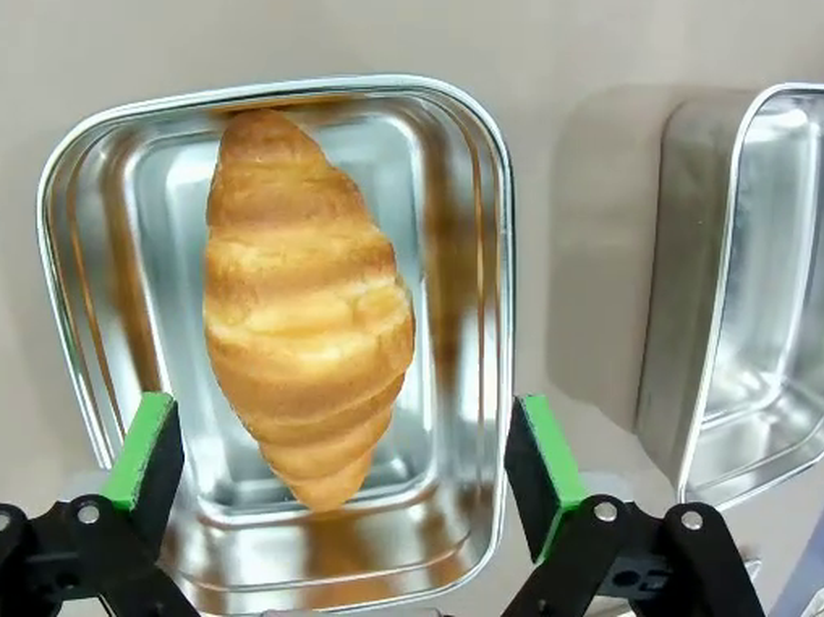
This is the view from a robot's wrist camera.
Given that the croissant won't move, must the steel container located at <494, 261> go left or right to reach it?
left
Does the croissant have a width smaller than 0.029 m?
no
